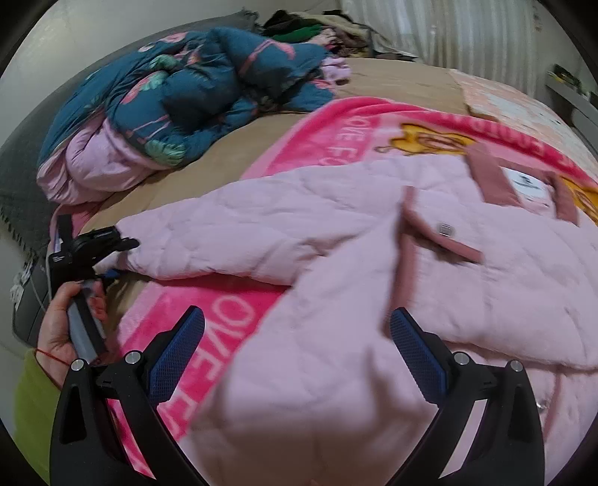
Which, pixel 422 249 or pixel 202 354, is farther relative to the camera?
pixel 202 354

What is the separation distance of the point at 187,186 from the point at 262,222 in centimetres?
29.8

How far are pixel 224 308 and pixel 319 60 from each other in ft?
2.544

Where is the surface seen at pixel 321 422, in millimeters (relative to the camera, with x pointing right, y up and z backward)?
(16, -120, -121)

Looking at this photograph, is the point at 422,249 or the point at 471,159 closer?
the point at 422,249

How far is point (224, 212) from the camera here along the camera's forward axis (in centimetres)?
27.8

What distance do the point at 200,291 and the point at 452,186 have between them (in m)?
0.330

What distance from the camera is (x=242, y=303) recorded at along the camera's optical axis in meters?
0.229

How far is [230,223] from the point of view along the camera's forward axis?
25.4 centimetres

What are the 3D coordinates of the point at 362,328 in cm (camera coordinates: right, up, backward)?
(4.9, -6.2, -16.0)

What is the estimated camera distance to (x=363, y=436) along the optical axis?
0.109m

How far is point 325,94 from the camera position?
53.9 centimetres

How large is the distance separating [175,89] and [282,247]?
21.88 inches

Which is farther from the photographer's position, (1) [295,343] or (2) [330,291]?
(2) [330,291]

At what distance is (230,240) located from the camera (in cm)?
23.1

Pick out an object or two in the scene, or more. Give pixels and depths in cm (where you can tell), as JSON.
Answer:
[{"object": "bright pink blanket", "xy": [307, 146], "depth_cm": 39.8}, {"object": "darker pink collar", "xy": [493, 179]}, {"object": "padded jacket", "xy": [373, 239], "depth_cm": 20.6}, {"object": "metal snap", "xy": [444, 229], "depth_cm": 16.1}, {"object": "crumpled blue quilt", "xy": [194, 93], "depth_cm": 45.5}]

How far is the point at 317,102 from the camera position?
20.69 inches

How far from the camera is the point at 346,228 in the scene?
216 mm
